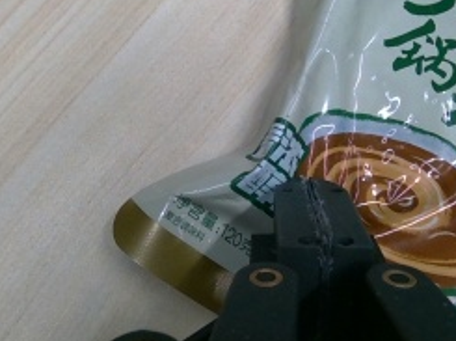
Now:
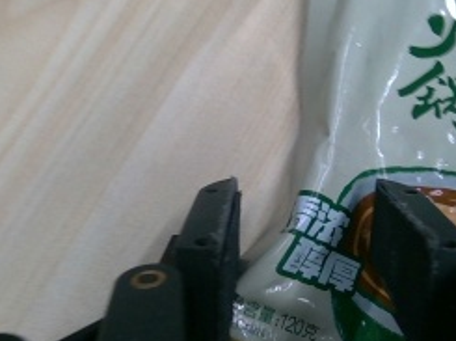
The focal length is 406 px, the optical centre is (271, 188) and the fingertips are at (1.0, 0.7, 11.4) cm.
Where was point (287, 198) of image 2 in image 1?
[261, 122]
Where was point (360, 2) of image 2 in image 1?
out of view
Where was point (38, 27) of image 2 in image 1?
out of view
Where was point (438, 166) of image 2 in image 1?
[408, 121]
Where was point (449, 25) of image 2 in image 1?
out of view
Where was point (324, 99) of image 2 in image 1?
[309, 30]
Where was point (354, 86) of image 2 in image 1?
[341, 22]
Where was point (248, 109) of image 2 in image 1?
[228, 41]
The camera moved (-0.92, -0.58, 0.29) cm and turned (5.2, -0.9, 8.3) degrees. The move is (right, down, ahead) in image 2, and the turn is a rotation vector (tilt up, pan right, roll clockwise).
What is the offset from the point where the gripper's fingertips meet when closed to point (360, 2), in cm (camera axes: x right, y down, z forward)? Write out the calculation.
Same point in image 1: out of view, so can't triangulate
Depth by eye ≈ 11.7 cm
Right of the camera = (x - centre x) · depth / focal length = (360 - 271) · 11.7 / 406 = 2.6 cm
Down from the camera = (y - centre y) · depth / focal length = (2 - 188) · 11.7 / 406 = -5.4 cm
Offset = (right, down, depth) - fingertips = (2.6, -5.4, 11.7) - (1.0, 0.7, 11.4) = (1.6, -6.1, 0.3) cm
Between the fingers? no
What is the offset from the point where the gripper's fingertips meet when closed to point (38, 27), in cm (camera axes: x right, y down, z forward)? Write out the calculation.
Same point in image 1: out of view, so can't triangulate
Depth by eye ≈ 13.3 cm
Right of the camera ≈ -7.8 cm
Down from the camera ≈ -5.4 cm
Offset = (right, down, depth) - fingertips = (-7.8, -5.4, 13.3) - (1.0, 0.7, 11.4) = (-8.8, -6.1, 1.9) cm
Between the fingers? no
